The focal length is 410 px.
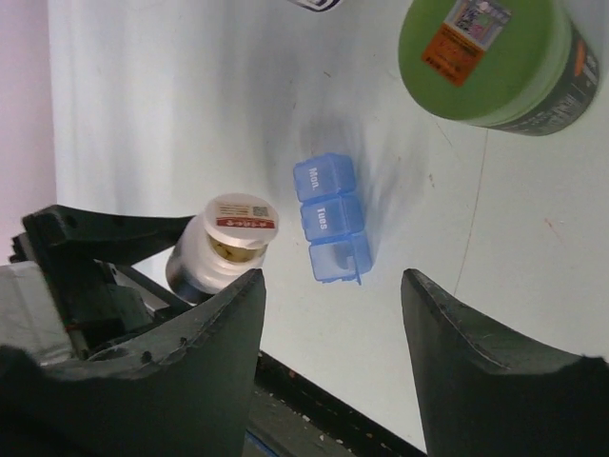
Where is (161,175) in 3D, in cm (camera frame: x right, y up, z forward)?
(-15.8, 5.9, 46.6)

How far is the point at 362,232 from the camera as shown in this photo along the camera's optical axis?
283 millimetres

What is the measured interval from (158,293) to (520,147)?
17.03 inches

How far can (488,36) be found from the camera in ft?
0.388

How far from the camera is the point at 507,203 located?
8.60 inches

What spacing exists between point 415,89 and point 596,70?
0.098 m

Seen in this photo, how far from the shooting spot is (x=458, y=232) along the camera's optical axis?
24.0 centimetres

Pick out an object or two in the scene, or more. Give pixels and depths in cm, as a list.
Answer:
- green round bottle [499, 57]: 11.7 cm
- blue translucent pill box [331, 217]: 27.6 cm

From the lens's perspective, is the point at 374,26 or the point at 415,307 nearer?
the point at 415,307

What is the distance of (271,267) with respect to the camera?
0.359 metres

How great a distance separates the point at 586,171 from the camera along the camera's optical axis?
0.191 meters

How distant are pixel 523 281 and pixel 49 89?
75.3cm

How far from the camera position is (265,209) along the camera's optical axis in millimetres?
231

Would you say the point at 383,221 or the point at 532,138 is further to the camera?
the point at 383,221

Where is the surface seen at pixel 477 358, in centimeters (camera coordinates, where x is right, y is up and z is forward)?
(3.0, -2.3, 7.0)

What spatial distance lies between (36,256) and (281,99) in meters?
0.200

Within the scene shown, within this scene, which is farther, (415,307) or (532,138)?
(532,138)

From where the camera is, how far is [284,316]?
356 mm
